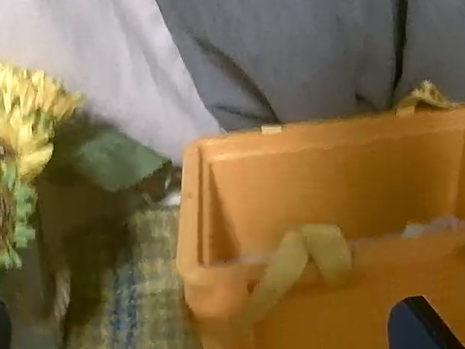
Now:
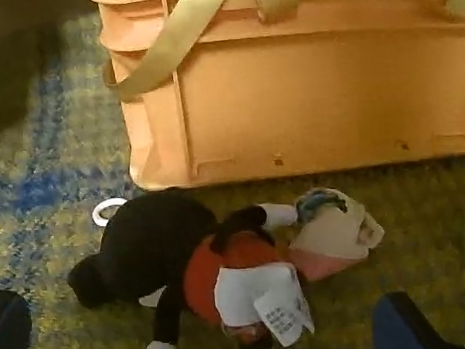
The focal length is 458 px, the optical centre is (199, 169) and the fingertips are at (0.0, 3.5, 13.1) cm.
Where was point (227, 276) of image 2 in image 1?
out of view
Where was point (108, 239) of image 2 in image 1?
out of view
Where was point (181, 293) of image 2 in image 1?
out of view
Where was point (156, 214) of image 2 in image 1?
out of view
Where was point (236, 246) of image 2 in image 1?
out of view
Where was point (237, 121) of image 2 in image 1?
[300, 347]
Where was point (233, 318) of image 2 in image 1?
out of view
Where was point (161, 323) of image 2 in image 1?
out of view
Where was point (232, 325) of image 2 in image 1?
out of view
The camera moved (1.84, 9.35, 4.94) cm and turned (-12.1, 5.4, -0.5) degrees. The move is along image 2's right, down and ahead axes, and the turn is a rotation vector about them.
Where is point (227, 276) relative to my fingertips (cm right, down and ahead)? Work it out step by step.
Match in image 1: out of view, so can't triangulate
Estimated depth ~ 17.5 cm
Right of the camera = (x - centre x) * depth / focal length = (227 - 199) * 17.5 / 458 = 1.1 cm
Down from the camera = (y - centre y) * depth / focal length = (276 - 169) * 17.5 / 458 = 4.1 cm
Offset = (right, down, depth) - fingertips = (1.1, 4.1, 17.5) - (0.0, 3.5, 13.1) = (1.1, 0.6, 4.4) cm
Between the fingers? no
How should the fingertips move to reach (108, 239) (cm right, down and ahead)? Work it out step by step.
Match in image 1: out of view, so can't triangulate
Estimated depth ~ 22.9 cm
Right of the camera ~ -4.7 cm
Down from the camera ~ 3.6 cm
Offset = (right, down, depth) - fingertips = (-4.7, 3.6, 22.9) - (0.0, 3.5, 13.1) = (-4.7, 0.1, 9.8) cm
Between the fingers? no
